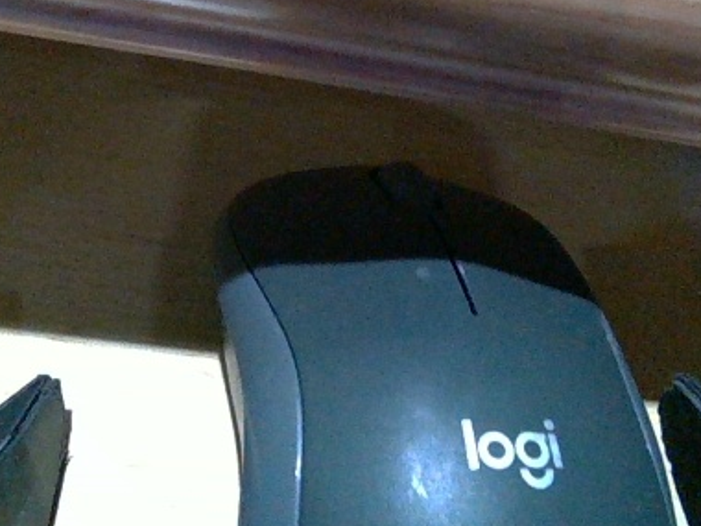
> Where's the mouse at <443, 434> relative to the claw, left or right?
Right.
> If I'm looking through this camera, how far away is the mouse at <443, 434>? In inches, please.
3.5in.
